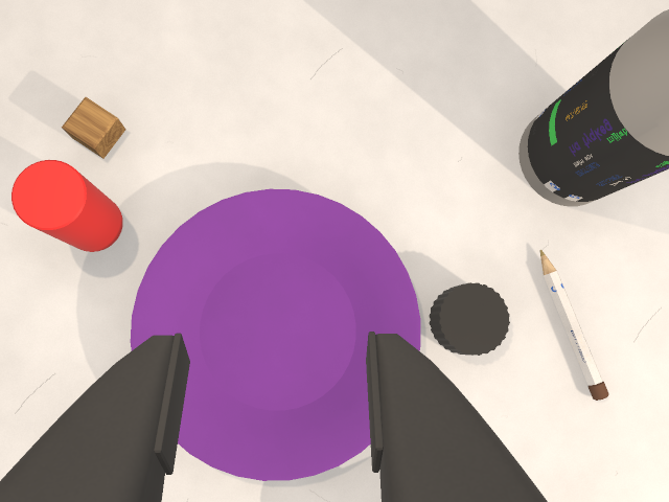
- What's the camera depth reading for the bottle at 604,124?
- About 315 mm.
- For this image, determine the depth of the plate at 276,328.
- About 382 mm.
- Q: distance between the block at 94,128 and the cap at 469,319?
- About 252 mm.
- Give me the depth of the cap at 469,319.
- About 373 mm.
